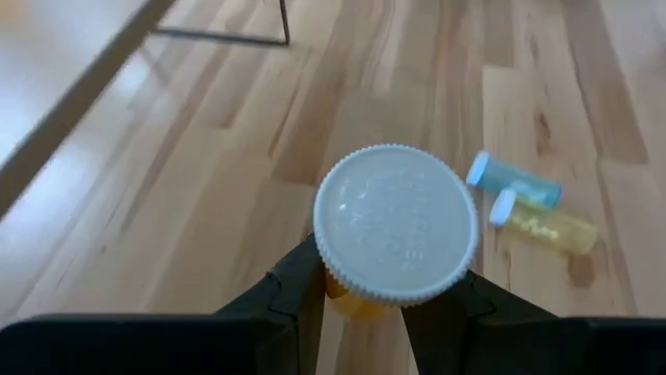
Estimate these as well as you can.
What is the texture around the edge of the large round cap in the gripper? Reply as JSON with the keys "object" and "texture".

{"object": "large round white cap", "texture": "ridged edge"}

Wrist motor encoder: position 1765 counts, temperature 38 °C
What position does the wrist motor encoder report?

1765 counts

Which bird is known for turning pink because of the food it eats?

The flamingo

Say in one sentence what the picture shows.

A robot gripper holds a white-capped bottle over a wooden surface, with two small capped vials lying nearby.

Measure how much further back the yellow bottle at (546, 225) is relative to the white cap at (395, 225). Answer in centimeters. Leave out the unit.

17.7

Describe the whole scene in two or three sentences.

A black gripper is holding an orange bottle with a round white cap above a wooden surface made of light and darker brown strips. To the right, a blue vial and a yellowish vial, each with a pale cap, lie on their sides. Part of a thin metal frame shows at the upper left.

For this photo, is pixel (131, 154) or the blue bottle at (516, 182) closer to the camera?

blue bottle at (516, 182)

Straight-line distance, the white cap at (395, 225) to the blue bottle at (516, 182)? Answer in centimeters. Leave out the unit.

22.0

